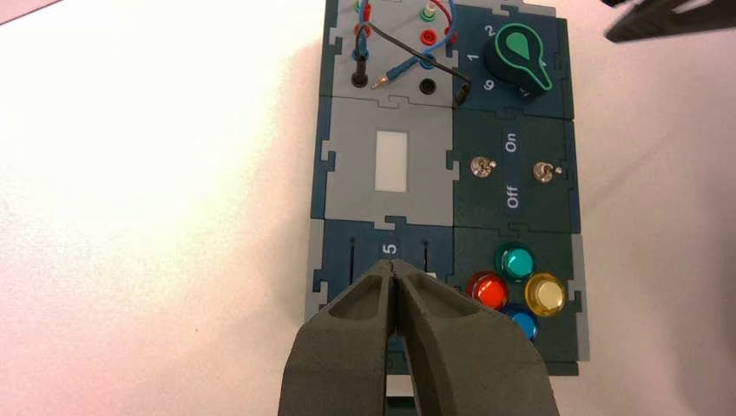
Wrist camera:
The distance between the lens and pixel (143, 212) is 34.7 cm.
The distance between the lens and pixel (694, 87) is 44.2 cm.
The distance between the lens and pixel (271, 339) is 34.0 cm.
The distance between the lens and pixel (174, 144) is 36.1 cm.
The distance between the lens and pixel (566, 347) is 28.3 cm.
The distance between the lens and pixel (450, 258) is 28.4 cm.
